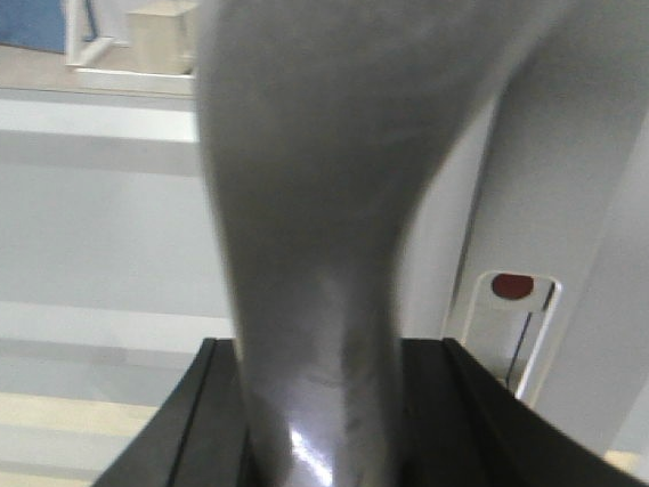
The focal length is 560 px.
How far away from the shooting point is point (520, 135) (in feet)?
0.627

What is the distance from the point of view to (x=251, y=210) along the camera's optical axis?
0.061 metres

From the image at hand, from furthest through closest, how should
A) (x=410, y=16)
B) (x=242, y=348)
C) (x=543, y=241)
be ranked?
(x=543, y=241)
(x=242, y=348)
(x=410, y=16)

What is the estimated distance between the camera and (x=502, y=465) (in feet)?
0.230

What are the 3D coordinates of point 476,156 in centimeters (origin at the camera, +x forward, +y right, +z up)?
(18.8, 5.1, 2.9)

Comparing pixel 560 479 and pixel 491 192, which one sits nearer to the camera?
pixel 560 479

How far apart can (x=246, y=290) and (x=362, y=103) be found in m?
0.027

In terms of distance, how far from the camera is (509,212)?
192 mm

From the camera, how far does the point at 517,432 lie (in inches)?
3.00

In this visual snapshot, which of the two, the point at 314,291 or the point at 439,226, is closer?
the point at 314,291

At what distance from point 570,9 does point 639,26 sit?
0.022m

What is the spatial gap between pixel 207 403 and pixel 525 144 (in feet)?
0.481

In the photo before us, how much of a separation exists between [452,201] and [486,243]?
0.020 m

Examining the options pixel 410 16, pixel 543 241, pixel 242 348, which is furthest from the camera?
pixel 543 241

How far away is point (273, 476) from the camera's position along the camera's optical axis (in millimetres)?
85

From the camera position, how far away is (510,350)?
0.209 metres

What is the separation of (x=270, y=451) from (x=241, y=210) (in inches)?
1.56

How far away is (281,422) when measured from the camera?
0.079m

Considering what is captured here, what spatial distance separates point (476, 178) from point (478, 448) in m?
0.127

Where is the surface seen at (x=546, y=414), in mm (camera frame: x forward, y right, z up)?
(217, 84, -65)

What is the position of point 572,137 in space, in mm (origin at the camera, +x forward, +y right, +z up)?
(190, 83, 36)

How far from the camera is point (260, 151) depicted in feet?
0.187
